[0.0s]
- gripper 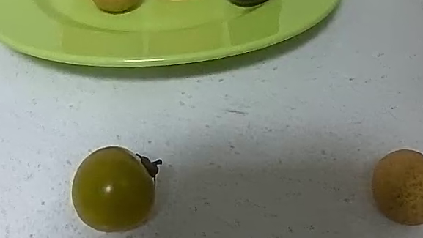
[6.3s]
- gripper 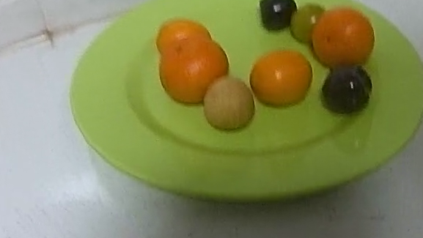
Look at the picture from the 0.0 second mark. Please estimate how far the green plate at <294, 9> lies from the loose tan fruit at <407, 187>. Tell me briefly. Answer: About 0.113 m apart.
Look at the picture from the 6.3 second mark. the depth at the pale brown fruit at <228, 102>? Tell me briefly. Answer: Approximately 0.235 m.
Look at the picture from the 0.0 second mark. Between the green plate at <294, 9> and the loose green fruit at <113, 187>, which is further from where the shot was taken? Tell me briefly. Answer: Looks like the green plate.
